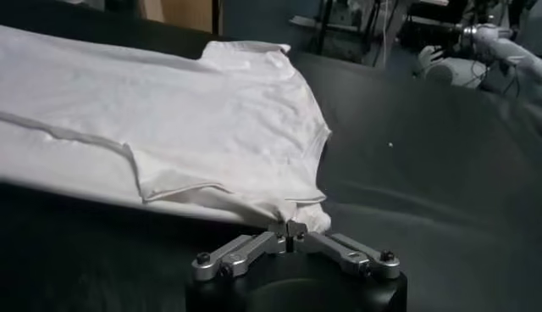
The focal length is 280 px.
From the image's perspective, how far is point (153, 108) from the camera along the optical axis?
1.268 ft

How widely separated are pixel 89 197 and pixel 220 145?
145 millimetres

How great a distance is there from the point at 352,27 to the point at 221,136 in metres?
3.695

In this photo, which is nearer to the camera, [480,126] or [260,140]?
[260,140]

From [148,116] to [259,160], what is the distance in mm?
169

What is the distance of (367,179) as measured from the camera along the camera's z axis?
353 mm

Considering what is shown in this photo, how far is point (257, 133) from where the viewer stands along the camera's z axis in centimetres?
35.8

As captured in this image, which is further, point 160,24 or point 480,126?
point 160,24

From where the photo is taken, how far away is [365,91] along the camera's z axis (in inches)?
20.49

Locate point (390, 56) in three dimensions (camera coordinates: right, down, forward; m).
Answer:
(1.283, -1.128, 3.001)

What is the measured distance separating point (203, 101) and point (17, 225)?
0.251 metres

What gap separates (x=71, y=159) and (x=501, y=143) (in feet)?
1.970

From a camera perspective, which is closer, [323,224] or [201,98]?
[323,224]

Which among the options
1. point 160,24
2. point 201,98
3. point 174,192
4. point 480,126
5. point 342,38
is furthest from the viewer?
point 342,38

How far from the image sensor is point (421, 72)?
2542 mm

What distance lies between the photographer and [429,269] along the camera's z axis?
10.66 inches

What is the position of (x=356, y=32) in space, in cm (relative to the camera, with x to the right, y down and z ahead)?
(103.5, -158.0, 342.6)

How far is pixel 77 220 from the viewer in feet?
0.882

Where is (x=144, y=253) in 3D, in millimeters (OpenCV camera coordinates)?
(-116, 84, 252)

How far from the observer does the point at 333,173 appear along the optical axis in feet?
1.160

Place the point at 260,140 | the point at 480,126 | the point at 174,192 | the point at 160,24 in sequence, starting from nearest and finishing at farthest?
the point at 174,192, the point at 260,140, the point at 480,126, the point at 160,24

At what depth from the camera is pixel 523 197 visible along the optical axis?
360mm

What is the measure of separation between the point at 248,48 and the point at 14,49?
0.390 m
